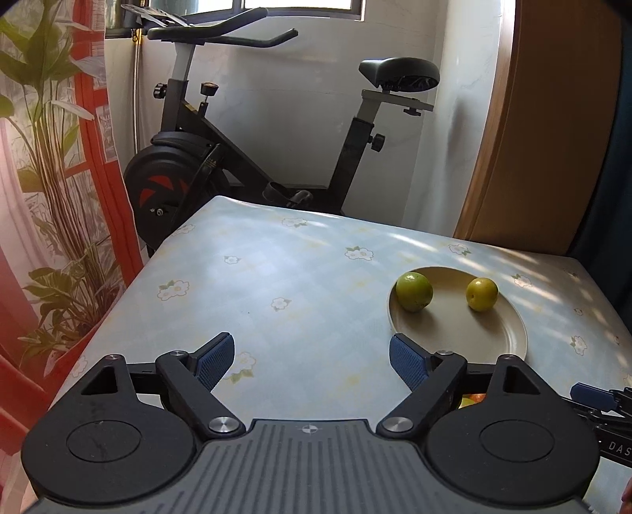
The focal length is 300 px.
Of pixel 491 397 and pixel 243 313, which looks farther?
pixel 243 313

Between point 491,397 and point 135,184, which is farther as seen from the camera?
point 135,184

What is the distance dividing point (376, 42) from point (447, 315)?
107.2 centimetres

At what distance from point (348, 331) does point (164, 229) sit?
2.809 ft

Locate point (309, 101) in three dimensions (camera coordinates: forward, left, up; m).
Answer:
(1.072, 0.011, 0.677)

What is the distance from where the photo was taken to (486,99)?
1.555 feet

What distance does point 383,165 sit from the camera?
1119 mm

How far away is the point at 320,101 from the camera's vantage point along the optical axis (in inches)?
41.90

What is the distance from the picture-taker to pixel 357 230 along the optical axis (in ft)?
1.696

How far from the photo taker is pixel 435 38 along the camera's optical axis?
819 mm

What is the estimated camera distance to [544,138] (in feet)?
1.317

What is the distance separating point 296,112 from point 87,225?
91.4 centimetres

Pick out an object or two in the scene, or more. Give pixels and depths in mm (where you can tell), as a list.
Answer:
- red leaf-print curtain [59, 177]
- exercise bike [205, 157]: 801 mm
- plate [474, 336]: 331 mm

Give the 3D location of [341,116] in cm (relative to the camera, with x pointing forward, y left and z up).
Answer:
(108.5, -11.7, 61.2)

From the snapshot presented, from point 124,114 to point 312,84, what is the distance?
77.5 centimetres

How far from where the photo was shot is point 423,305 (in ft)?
1.147

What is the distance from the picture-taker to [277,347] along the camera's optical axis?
12.02 inches

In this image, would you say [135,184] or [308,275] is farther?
[135,184]
